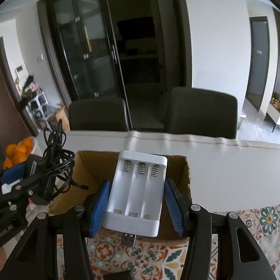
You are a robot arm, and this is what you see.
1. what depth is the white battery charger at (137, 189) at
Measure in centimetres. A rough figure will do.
11 cm.
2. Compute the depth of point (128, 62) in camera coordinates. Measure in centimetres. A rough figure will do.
268 cm.
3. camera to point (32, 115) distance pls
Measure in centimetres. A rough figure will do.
151 cm.
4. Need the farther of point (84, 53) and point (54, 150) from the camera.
Point (84, 53).
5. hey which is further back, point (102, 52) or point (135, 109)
Point (135, 109).
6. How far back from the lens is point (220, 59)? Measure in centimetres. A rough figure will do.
87 cm.
